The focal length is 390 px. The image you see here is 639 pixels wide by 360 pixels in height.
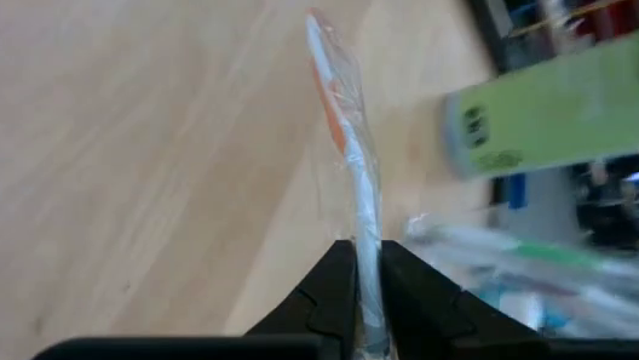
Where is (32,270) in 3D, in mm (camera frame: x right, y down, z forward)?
(-97, 31, 132)

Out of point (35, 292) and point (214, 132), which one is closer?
point (35, 292)

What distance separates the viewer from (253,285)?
0.200 m

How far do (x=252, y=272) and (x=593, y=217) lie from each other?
6.019 m

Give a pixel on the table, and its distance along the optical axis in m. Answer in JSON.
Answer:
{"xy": [107, 150], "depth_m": 0.156}

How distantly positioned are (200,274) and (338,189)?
0.116 metres

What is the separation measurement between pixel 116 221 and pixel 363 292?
11.0 centimetres

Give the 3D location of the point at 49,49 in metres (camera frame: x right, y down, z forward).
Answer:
(-0.100, -0.048, 0.145)

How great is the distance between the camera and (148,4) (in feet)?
0.585

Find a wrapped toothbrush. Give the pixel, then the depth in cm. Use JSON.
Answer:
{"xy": [363, 192], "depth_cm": 11.2}

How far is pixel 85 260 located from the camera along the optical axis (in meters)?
0.144

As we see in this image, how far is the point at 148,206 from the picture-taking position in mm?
165

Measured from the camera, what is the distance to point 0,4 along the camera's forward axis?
13.6 centimetres

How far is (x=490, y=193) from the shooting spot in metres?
0.511

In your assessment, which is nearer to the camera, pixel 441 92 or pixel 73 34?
pixel 73 34

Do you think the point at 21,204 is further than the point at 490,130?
No

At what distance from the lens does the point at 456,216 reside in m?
0.416

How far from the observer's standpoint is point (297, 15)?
0.852ft

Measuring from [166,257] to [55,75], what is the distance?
8.2cm
